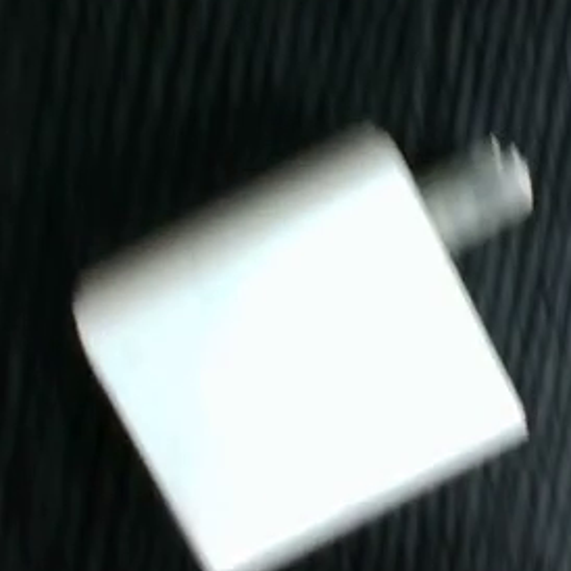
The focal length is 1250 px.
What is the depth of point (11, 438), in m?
0.209
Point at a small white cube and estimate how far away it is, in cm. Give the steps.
Location: (301, 371)
Endpoints: (135, 443), (456, 275)
Size in pixels = sqrt((456 - 135)^2 + (443 - 275)^2) = 362 px
True size ≈ 5.2 cm
Distance = focal length * true size / size in pixels = 1250 * 5.2 / 362 = 18.0 cm
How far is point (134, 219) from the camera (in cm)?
20.2
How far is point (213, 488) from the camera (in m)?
0.182
